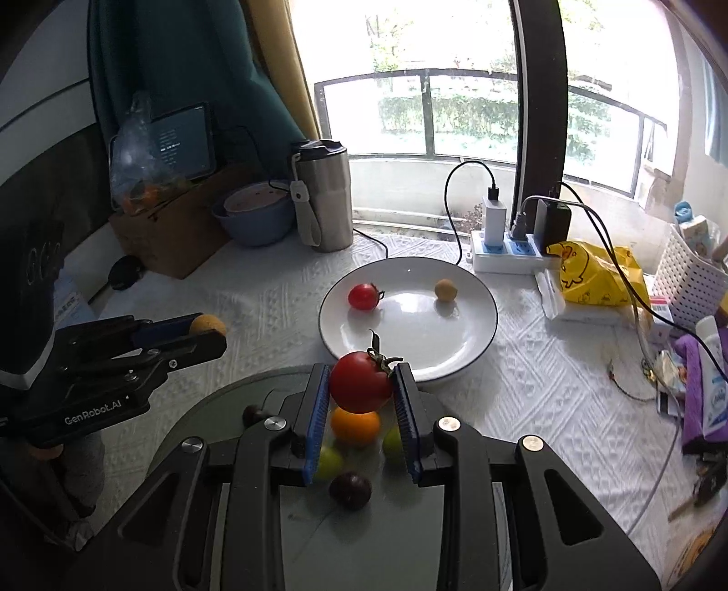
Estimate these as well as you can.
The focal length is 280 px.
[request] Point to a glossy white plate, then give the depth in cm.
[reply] (455, 346), 25.6 cm
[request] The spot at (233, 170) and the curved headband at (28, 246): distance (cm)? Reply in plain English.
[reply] I can't spot any curved headband.
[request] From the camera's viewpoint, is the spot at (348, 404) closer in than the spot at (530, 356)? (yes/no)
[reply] Yes.
